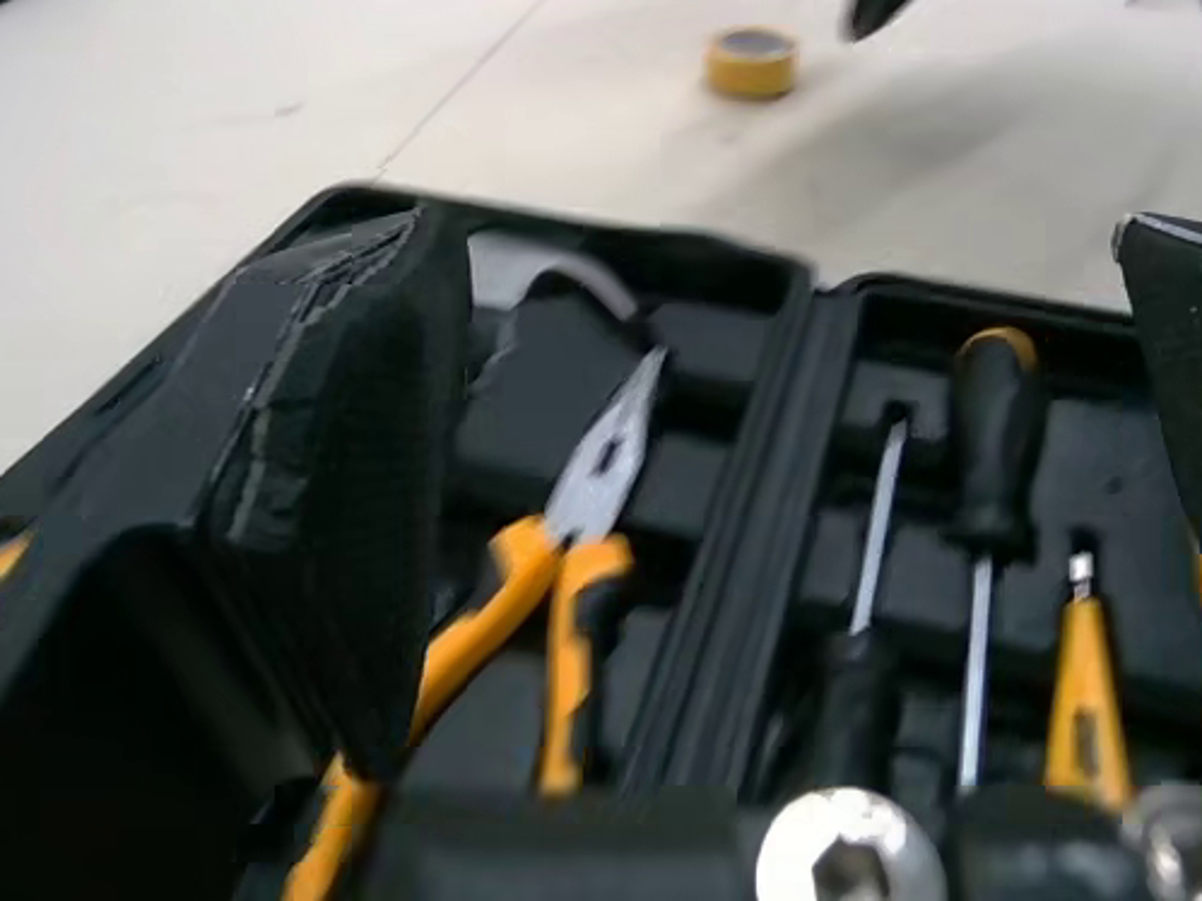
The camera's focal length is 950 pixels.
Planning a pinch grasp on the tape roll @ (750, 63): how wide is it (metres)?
0.044 metres
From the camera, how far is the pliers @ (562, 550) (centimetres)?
23.4 centimetres
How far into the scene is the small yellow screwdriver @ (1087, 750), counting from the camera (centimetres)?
19.9 centimetres
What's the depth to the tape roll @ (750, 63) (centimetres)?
46.1 centimetres
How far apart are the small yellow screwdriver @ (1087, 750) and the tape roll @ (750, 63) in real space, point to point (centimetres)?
34.6 centimetres
